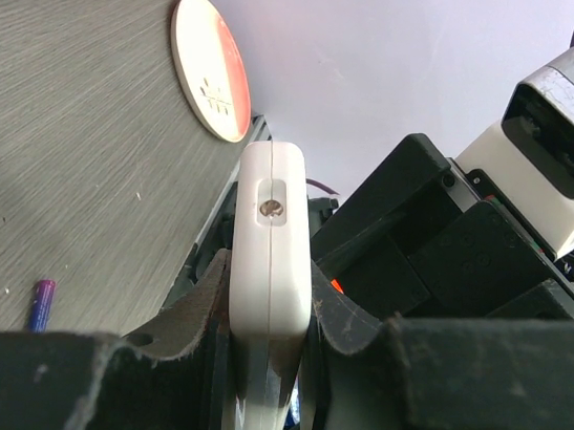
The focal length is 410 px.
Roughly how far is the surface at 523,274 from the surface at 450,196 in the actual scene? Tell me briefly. My estimate is 4.3 cm.
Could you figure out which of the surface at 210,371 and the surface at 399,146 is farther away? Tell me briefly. I'd go with the surface at 399,146.
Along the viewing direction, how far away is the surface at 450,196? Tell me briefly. About 18.4 cm from the camera.
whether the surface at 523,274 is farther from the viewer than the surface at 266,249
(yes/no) yes
